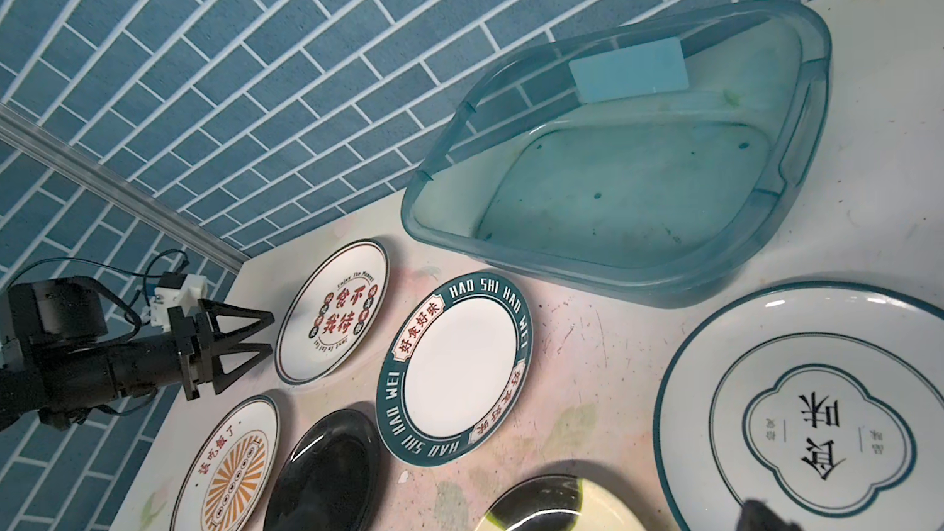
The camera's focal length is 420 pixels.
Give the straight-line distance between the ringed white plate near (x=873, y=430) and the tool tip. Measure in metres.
0.249 m
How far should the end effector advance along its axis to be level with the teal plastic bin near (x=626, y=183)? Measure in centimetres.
35.4 cm
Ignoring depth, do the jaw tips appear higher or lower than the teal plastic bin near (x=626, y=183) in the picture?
Lower
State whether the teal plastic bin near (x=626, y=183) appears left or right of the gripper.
Right
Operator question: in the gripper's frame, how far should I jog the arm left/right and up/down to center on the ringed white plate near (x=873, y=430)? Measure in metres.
0.202 m right, then 0.090 m down
